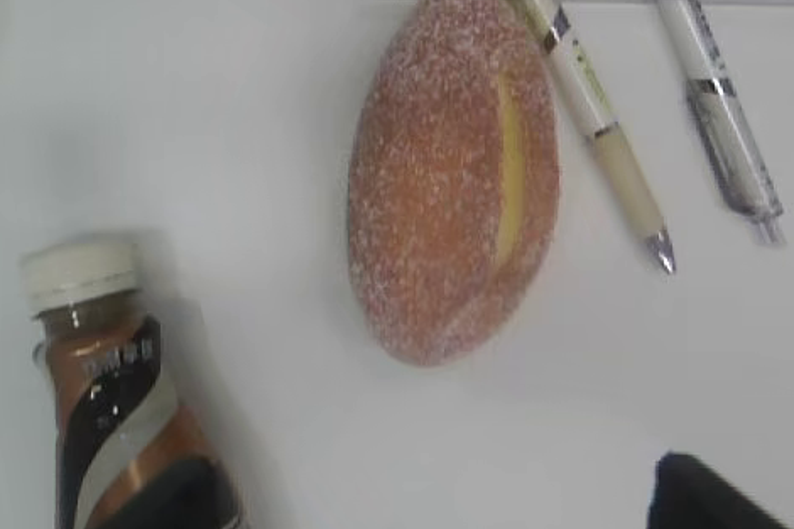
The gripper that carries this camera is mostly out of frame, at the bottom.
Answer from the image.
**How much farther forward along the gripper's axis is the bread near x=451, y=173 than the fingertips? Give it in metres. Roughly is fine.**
0.12

